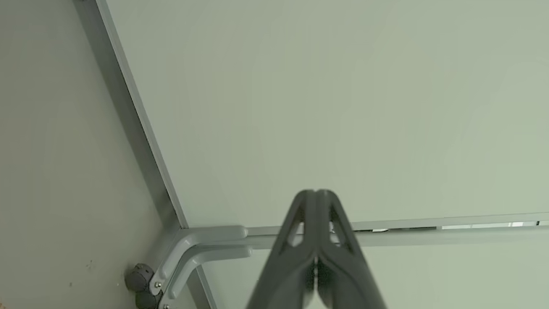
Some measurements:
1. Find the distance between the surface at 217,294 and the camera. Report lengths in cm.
Approximately 107.2 centimetres.
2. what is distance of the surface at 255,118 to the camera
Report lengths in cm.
Approximately 78.2 centimetres.
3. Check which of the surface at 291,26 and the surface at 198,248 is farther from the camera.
The surface at 198,248.
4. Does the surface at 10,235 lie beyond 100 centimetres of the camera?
No.
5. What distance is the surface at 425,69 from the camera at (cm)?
Approximately 67.6 centimetres.
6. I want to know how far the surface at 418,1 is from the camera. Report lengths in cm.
Approximately 62.4 centimetres.
